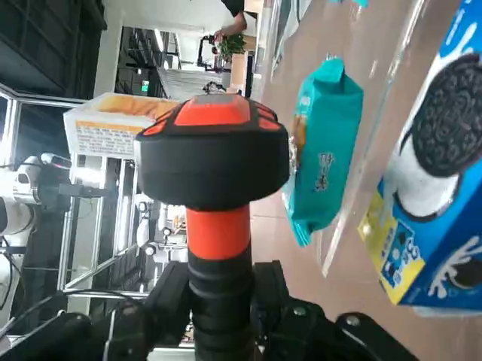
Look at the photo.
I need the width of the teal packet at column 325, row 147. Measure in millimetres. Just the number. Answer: 37
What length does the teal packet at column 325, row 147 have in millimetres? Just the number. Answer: 121
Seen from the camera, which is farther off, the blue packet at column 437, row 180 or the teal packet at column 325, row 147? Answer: teal packet
